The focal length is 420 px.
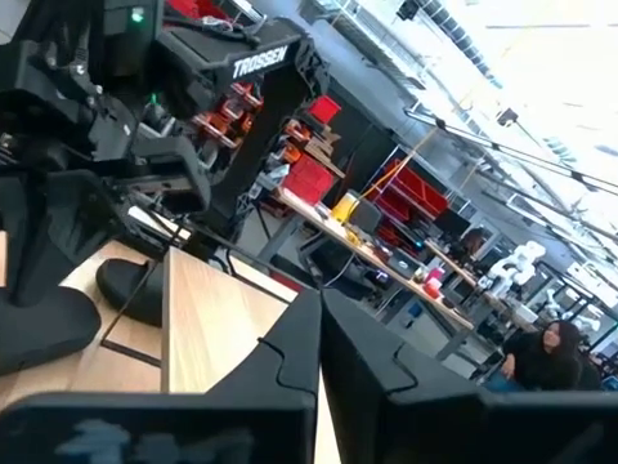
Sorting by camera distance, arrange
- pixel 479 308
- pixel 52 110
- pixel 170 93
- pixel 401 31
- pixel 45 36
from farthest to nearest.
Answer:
pixel 401 31, pixel 479 308, pixel 45 36, pixel 170 93, pixel 52 110

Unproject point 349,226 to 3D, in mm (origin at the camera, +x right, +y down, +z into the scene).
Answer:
(263, -38, 2822)

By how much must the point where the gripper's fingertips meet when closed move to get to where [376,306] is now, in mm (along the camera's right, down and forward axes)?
(530, 574, 3281)

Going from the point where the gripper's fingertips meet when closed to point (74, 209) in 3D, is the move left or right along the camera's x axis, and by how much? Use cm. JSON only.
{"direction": "left", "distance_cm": 14.2}

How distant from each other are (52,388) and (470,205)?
16.644ft

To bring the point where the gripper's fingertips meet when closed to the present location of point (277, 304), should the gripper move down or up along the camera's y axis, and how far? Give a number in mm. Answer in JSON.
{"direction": "down", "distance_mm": 66}

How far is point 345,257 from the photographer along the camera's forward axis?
2874mm

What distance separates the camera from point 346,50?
468.5 centimetres

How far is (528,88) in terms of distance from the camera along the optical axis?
4.50 metres

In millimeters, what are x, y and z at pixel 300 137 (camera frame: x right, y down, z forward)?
(-51, -511, 2261)

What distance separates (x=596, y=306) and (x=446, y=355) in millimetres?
2438

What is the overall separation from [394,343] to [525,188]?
5393 mm

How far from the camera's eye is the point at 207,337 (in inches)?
13.36

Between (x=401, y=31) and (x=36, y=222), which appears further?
(x=401, y=31)

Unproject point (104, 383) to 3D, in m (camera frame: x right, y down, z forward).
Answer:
(-0.210, 0.155, 0.410)

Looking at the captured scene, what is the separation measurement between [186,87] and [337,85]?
469.6 cm

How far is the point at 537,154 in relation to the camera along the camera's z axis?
15.623ft

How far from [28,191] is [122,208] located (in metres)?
0.06

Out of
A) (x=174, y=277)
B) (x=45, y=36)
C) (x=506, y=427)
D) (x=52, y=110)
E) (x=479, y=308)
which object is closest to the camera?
(x=506, y=427)

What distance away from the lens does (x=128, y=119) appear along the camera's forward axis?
0.955 ft

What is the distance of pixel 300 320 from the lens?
0.275ft

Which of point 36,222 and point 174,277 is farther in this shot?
point 174,277

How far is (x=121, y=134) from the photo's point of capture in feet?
0.92

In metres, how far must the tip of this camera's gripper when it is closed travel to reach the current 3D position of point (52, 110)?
0.21

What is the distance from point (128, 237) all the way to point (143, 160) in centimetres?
45.8

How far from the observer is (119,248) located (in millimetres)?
634

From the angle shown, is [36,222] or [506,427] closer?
[506,427]
